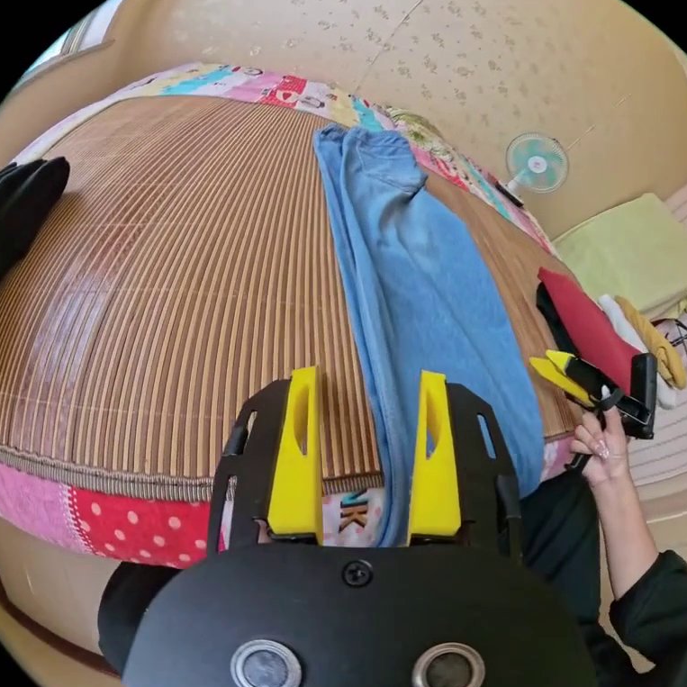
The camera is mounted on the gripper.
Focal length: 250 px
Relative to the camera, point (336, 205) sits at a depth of 27 centimetres.
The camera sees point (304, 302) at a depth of 20 centimetres.
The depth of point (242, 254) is 21 centimetres.
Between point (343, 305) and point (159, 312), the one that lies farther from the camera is point (343, 305).
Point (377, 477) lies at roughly 15 centimetres from the camera.
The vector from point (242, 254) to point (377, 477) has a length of 21 centimetres.
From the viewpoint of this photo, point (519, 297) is 43 centimetres away.
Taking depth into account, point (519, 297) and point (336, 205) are 39 centimetres apart.
